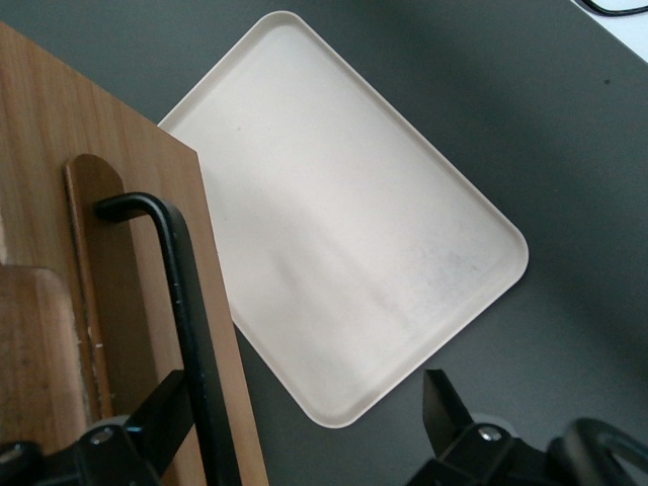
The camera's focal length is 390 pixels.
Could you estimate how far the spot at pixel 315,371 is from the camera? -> Seen from the camera, the spot at pixel 315,371 lies at a depth of 397 mm.
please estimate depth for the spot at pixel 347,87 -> In this image, the depth of the spot at pixel 347,87 is roughly 411 mm.
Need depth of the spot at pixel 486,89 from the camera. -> Looking through the camera, the spot at pixel 486,89 is about 382 mm away.
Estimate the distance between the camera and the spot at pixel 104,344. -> Along the camera's viewing axis, the spot at pixel 104,344 is 139 mm out.
